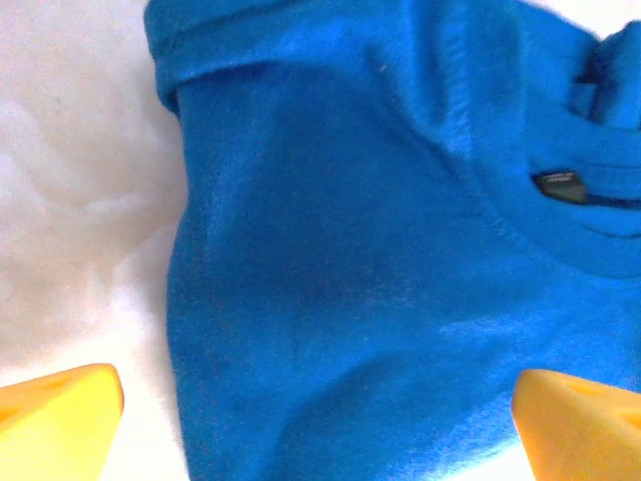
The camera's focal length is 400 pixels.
Is a rightward move of the blue cloth seen at (375, 268) required to bring it in line with the stationary gripper? Return a boolean.
=> false
which way does the blue cloth seen at (375, 268) move in the image to get to the small tag, up or down?
=> up
Which side of the blue cloth seen at (375, 268) is the small tag on in the image, left or right?
=> right
Is 2.1 centimeters of forward travel too little to carry the fingertips to the point where they line up with the blue cloth seen at (375, 268)? Return a boolean.
=> true
